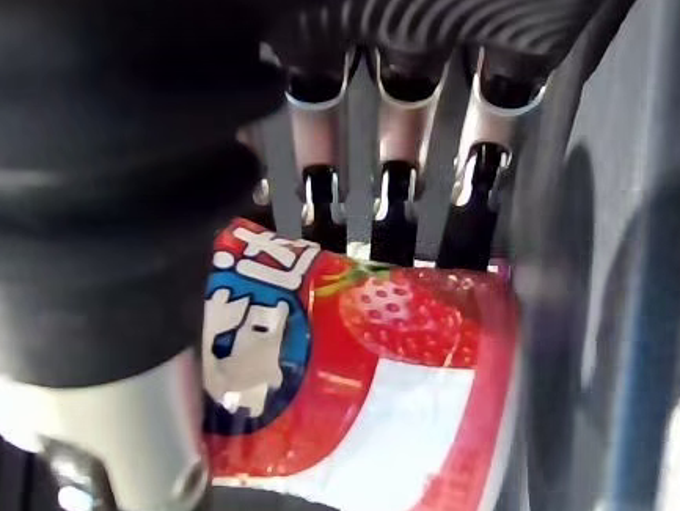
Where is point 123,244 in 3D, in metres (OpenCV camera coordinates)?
(-0.024, -0.001, 0.053)

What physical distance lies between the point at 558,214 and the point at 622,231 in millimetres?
60

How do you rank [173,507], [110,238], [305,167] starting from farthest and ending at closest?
[305,167] > [173,507] > [110,238]

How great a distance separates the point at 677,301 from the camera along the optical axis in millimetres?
77

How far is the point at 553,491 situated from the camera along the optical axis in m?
0.13

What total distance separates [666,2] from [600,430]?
0.264ft

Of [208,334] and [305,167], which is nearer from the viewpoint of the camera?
[208,334]

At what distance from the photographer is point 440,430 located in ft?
0.29

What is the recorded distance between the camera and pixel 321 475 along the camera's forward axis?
89 millimetres

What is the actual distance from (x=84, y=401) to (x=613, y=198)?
0.10m

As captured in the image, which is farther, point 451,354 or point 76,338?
point 451,354

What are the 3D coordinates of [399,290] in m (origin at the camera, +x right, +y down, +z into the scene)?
(0.013, 0.007, 0.100)

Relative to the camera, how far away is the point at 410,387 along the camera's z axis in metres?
0.09

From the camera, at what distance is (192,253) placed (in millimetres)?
60

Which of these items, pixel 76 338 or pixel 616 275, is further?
pixel 616 275

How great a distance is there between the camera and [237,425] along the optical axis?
0.09 metres

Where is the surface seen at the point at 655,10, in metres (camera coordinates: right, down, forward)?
(0.056, -0.044, 0.089)

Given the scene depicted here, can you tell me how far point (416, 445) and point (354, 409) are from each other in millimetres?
13

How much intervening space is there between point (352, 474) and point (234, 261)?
51 millimetres

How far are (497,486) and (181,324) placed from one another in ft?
0.22

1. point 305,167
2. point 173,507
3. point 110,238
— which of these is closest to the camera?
point 110,238

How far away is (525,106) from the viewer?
0.404 ft

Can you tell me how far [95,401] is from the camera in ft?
0.21
